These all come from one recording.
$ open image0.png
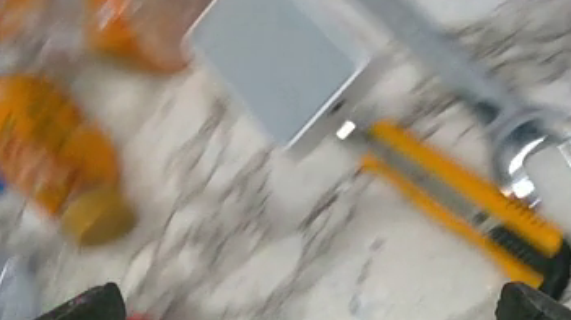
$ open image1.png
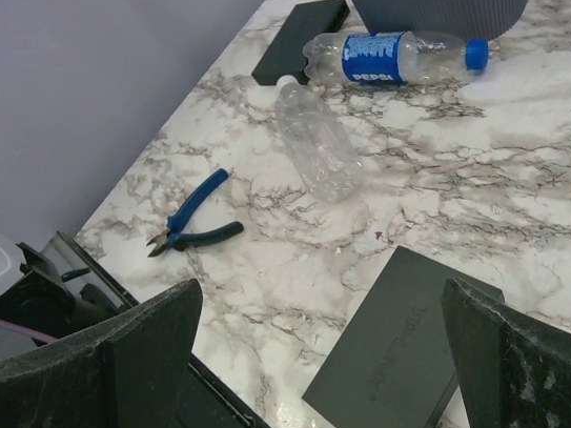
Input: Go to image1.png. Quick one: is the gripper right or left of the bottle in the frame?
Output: left
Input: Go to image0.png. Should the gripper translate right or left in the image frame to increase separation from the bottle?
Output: right
